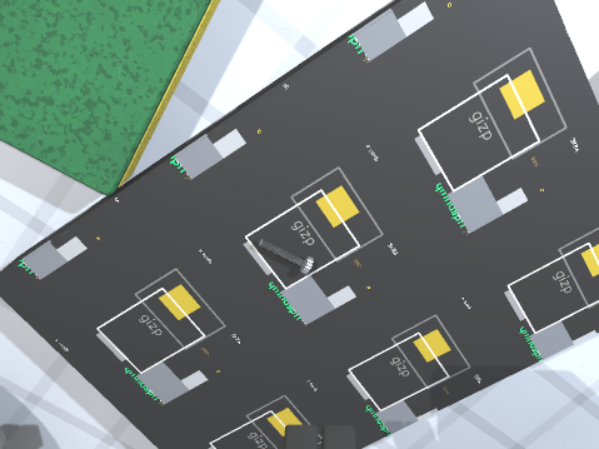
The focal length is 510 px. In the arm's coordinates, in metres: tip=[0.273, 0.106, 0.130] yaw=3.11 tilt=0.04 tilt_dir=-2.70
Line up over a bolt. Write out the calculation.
Bolt: pixel (289, 257)
Where the gripper would land: (315, 240)
Error right in the image ≈ -0.011 m
Error up in the image ≈ -0.005 m
Image right, in the arm's axes = (cos(yaw), sin(yaw)) = (cos(3.11), sin(3.11)) = (-1.000, 0.032)
Image up, in the arm's axes = (-sin(yaw), cos(yaw)) = (-0.032, -1.000)
Move = error right * image right + error up * image up = -0.011 * (-1.000, 0.032) + (-0.005) * (-0.032, -1.000) = (0.011, 0.005) m
New position = tip + move = (0.273, 0.106) + (0.011, 0.005) = (0.284, 0.111) m
Distance to move = sqrt(0.011^2 + 0.005^2) = 0.012 m
Lined up before the move (within 0.02 m)? 0.012 < 0.02, so yes
